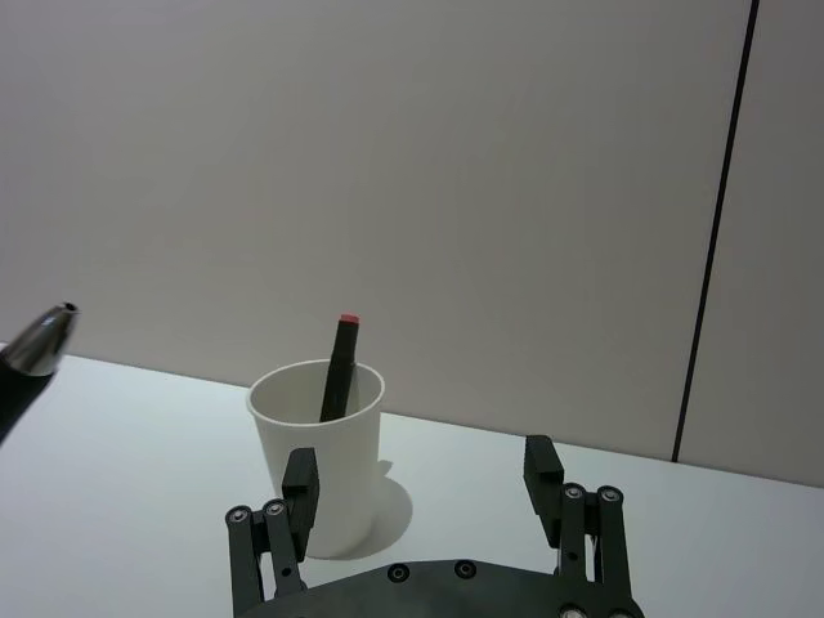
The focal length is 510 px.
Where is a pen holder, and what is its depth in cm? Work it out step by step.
Location: (285, 399)
Edges: (305, 362), (363, 538)
Apparent span = sqrt((363 - 305)**2 + (538 - 362)**2) = 185 px
Real span ~ 12.8 cm
Depth = focal length * real span / apparent span = 510 * 12.8 / 185 = 35.3 cm
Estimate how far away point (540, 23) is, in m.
0.34
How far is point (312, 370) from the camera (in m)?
0.36
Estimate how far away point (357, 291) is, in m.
0.48
